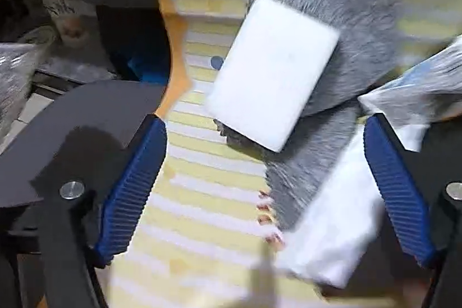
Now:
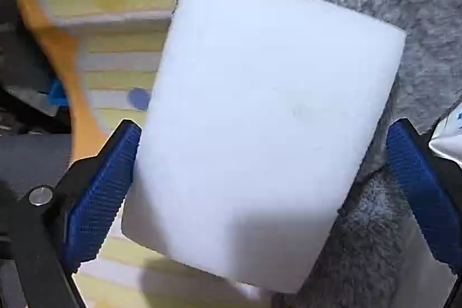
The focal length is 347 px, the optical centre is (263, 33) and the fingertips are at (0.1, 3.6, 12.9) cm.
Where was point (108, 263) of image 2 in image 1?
[177, 148]
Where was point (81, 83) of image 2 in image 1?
[183, 49]
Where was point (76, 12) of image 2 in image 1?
[192, 8]
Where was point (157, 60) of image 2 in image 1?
[231, 41]
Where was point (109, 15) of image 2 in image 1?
[211, 12]
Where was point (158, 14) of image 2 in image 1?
[238, 16]
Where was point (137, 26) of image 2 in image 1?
[226, 20]
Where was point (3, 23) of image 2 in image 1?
[136, 6]
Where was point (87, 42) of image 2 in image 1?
[194, 25]
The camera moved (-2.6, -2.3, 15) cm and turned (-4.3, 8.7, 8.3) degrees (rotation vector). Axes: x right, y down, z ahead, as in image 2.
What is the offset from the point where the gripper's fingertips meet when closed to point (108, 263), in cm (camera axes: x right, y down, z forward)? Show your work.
Match in image 1: (177, 148)
Lens distortion: too large to triangulate
Depth ≈ 13.8 cm
Right of the camera ≈ -8.1 cm
Down from the camera ≈ 12.1 cm
From the fingertips = (right, down, depth) − fingertips = (-8.1, 12.1, 13.8) − (0.1, 3.6, 12.9) = (-8.2, 8.5, 0.9) cm
Between the fingers? no
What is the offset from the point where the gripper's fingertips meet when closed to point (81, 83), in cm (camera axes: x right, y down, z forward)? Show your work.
Match in image 1: (183, 49)
Lens distortion: too large to triangulate
Depth ≈ 18.2 cm
Right of the camera ≈ -10.7 cm
Down from the camera ≈ 3.0 cm
From the fingertips = (right, down, depth) − fingertips = (-10.7, 3.0, 18.2) − (0.1, 3.6, 12.9) = (-10.8, -0.6, 5.3) cm
Between the fingers? no
